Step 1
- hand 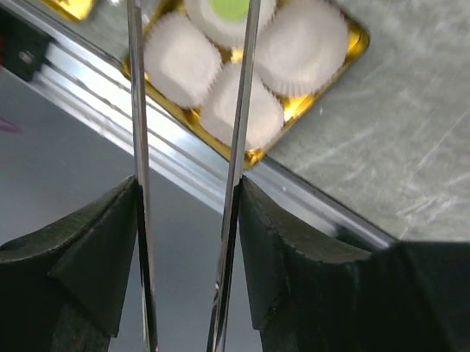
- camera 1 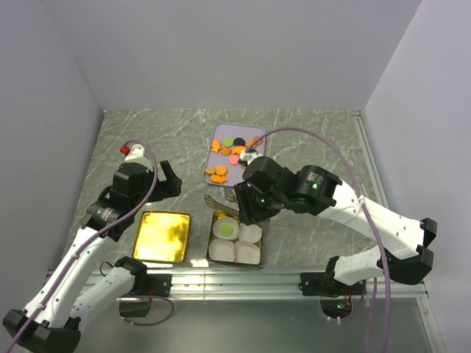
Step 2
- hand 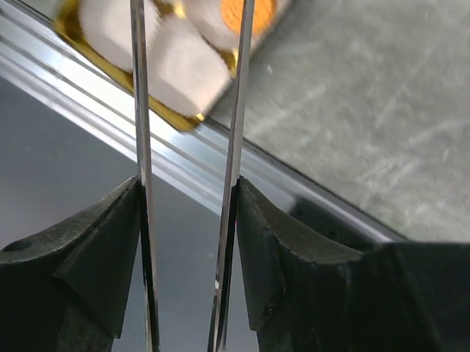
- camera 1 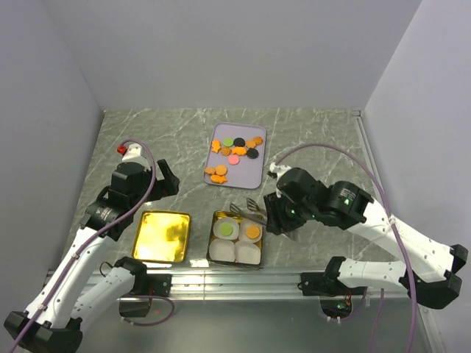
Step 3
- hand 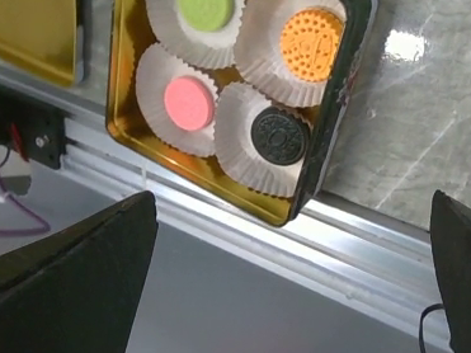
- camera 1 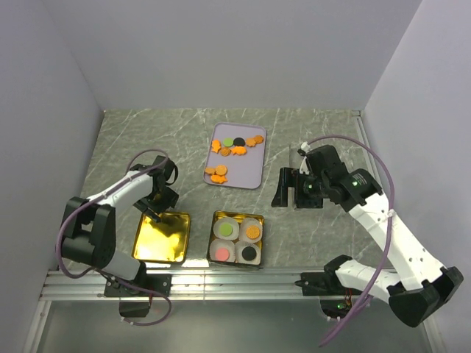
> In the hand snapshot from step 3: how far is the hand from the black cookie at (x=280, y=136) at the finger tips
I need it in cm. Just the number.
22.2
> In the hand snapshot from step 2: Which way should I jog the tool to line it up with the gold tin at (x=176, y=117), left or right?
left
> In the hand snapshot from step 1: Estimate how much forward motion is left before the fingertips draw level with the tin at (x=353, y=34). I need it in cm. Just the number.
18.6
